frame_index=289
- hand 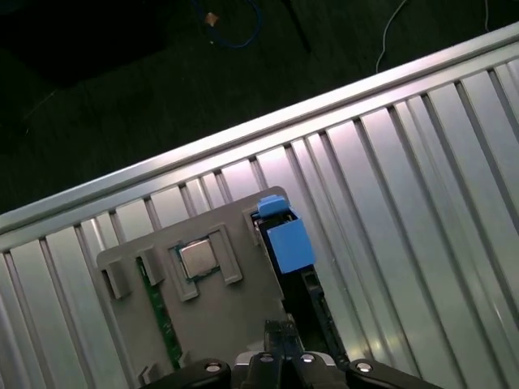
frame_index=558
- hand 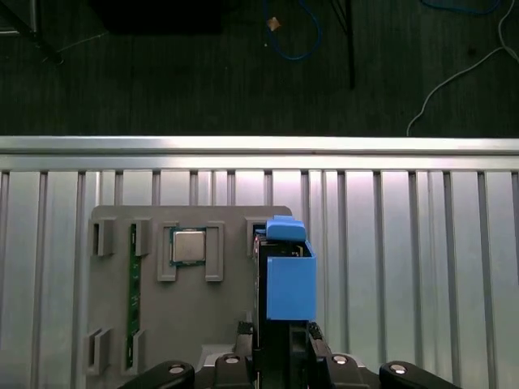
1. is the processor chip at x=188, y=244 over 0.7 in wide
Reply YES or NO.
YES
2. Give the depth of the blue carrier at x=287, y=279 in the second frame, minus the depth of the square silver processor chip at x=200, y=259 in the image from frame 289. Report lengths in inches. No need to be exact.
-7 in
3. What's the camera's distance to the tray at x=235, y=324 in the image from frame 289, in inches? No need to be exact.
Around 13 in
